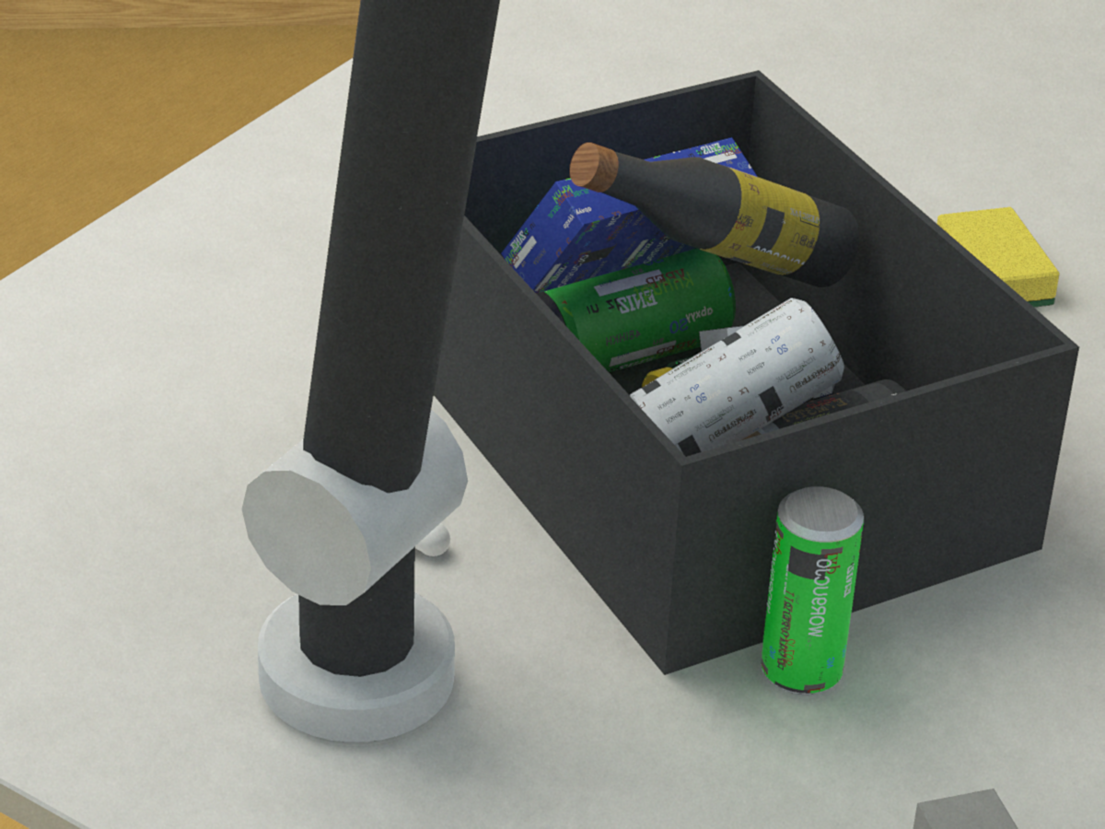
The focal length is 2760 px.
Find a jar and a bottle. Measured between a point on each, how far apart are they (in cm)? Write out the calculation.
Jar: pixel (744, 380), depth ≈ 184.3 cm
Bottle: pixel (728, 213), depth ≈ 188.4 cm
Gap in the image plane ≈ 11.5 cm
Depth gap = 188.4 - 184.3 = 4.1 cm
Straight-line distance = √(gap in the image plane² + depth gap²) = √(11.5² + 4.1²) = 12.2 cm
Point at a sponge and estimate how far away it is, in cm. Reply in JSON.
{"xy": [1006, 251], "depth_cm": 214.6}
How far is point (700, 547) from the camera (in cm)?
172.7
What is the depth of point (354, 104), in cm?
147.0
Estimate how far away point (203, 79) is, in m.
4.225
